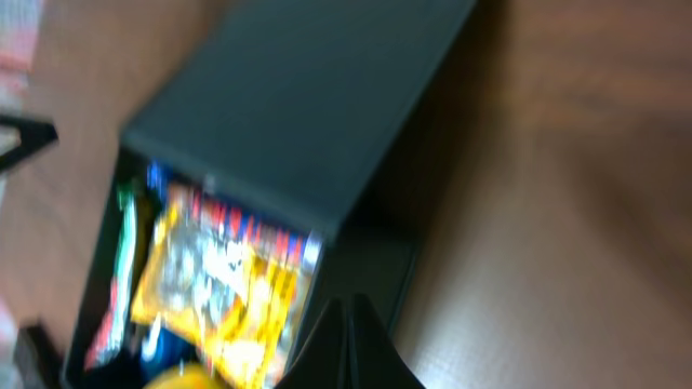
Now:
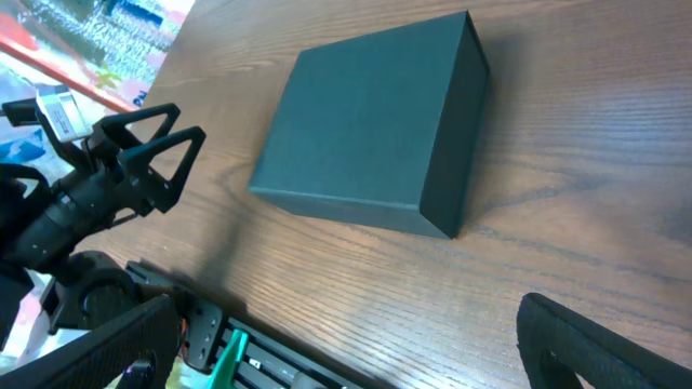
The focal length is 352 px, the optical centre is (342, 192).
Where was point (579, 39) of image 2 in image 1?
[588, 218]
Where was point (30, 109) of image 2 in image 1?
moved
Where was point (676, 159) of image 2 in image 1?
out of view
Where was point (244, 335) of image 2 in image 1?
out of view
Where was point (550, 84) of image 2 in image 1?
[515, 305]
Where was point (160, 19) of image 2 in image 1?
out of view
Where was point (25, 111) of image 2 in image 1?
moved
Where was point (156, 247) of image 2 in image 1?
[50, 306]
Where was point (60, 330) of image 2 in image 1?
out of view
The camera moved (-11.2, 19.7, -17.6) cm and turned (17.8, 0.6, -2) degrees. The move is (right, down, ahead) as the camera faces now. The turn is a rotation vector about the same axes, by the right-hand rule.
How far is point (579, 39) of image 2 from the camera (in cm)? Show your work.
Same point in image 1: (588, 218)
Lens distortion: small
With the camera's turn undone = (588, 218) rotated by (-17.8, -0.6, 2) degrees = (599, 343)
Shift in y = 343 - 39 = 304 px
Pixels from centre = 343 - 192 = 151 px
Depth = (focal length * move down - pixels from centre * move ahead) / shift = (352 * 19.7 - 151 * (-17.6)) / 304 = (6934.4 - (-2657.6)) / 304 = 9592 / 304 = 31.6 cm
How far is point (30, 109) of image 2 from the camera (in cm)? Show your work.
Same point in image 1: it moved, so can't triangulate
Estimated depth: about 29.8 cm
